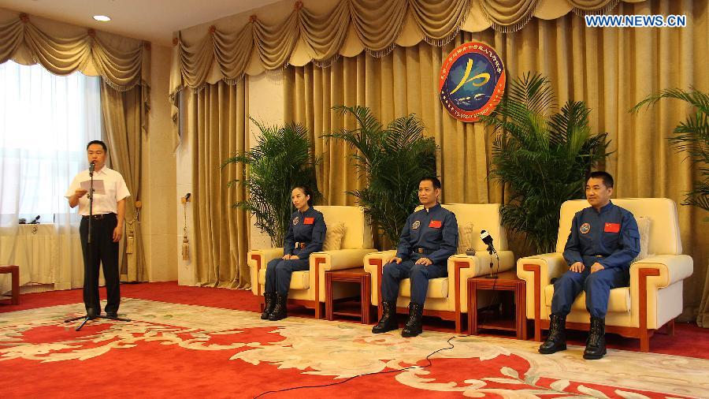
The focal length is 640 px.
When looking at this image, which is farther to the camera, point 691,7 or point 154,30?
point 154,30

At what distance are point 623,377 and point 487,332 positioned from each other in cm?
148

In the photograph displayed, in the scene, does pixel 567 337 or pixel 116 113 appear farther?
pixel 116 113

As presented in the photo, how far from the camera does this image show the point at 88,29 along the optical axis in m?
8.27

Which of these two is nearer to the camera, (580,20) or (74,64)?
(580,20)

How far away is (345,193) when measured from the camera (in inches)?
270

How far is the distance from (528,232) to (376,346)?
5.74ft

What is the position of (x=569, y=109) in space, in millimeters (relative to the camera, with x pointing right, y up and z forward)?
(1765, 739, 5234)

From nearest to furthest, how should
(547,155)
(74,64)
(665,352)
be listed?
(665,352)
(547,155)
(74,64)

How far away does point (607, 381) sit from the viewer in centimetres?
333

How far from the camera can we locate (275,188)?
683 cm

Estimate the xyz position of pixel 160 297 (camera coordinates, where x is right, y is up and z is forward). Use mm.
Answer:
(-2215, -1119, 7289)

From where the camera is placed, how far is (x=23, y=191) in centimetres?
767

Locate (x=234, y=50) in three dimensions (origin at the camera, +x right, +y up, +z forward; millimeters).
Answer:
(-1475, 1833, 7848)

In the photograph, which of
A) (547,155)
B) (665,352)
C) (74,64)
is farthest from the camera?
(74,64)

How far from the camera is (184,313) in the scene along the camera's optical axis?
6023 millimetres

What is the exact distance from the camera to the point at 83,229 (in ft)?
18.4

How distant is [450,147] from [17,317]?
14.2ft

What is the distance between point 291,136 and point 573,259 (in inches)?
135

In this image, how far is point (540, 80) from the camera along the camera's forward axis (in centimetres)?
536

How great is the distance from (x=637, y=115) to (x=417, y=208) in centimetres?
193

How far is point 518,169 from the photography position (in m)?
5.22

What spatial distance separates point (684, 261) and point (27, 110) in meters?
7.22
